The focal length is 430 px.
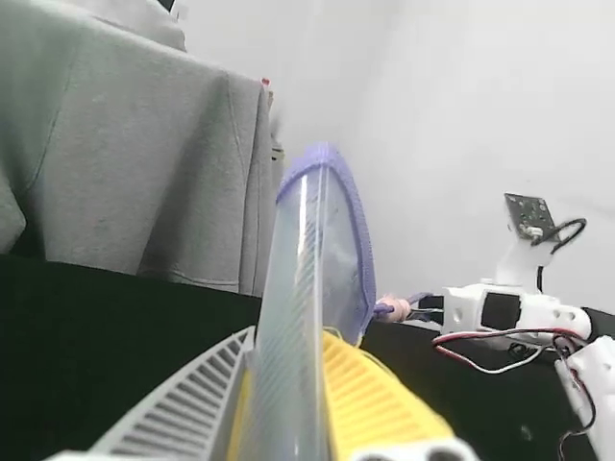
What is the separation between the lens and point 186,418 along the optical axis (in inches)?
4.16

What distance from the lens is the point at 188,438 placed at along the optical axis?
0.100 metres

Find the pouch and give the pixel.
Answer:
(307, 317)

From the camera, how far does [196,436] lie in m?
0.101
